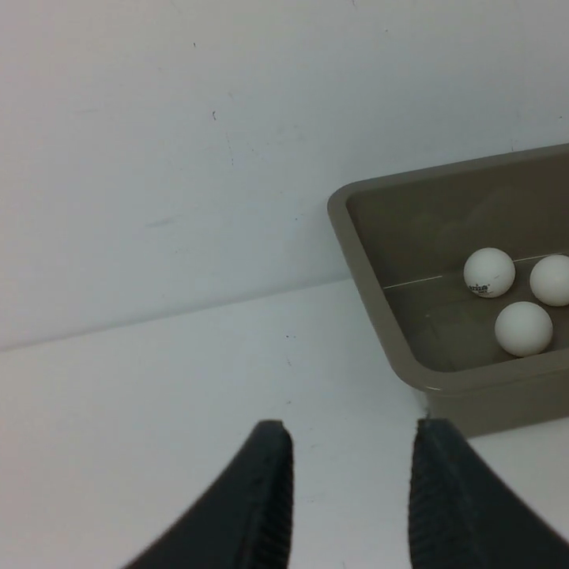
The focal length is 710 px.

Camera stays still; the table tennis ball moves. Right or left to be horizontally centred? left
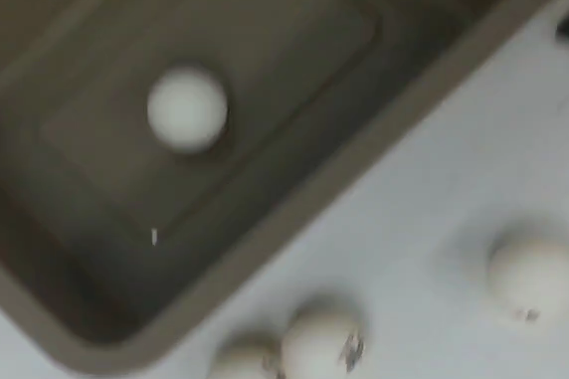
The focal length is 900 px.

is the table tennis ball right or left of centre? left
